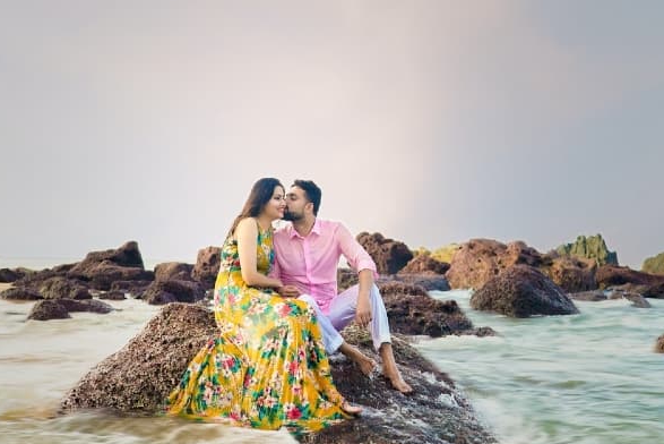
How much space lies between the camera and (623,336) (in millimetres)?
14145

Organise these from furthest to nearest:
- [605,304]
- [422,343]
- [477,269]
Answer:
[477,269] > [605,304] > [422,343]

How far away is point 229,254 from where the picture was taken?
20.8 feet

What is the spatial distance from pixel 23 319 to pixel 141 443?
1084cm

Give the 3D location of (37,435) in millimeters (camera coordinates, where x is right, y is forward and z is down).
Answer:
(-2451, 6405, 1779)

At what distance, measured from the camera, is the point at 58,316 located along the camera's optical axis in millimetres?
15849

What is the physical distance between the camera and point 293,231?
6568 millimetres

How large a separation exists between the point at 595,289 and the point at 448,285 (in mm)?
5167

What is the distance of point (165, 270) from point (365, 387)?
2405 centimetres

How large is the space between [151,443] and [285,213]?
2.11m

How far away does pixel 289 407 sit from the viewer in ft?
19.1

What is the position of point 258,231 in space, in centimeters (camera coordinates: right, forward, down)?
(-61, 625, 8)

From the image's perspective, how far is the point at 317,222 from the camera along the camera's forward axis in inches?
258

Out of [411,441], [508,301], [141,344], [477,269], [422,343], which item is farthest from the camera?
[477,269]

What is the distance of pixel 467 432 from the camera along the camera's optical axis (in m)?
6.21

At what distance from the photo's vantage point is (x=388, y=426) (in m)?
5.76

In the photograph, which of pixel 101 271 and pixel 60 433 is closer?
pixel 60 433

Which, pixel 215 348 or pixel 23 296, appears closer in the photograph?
pixel 215 348

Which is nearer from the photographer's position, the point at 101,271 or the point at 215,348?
the point at 215,348

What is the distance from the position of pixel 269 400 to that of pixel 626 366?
6.76 m

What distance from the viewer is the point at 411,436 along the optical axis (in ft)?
18.7

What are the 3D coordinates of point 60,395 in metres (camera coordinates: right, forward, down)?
(-2.82, 7.96, 1.81)

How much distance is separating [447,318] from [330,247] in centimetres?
684
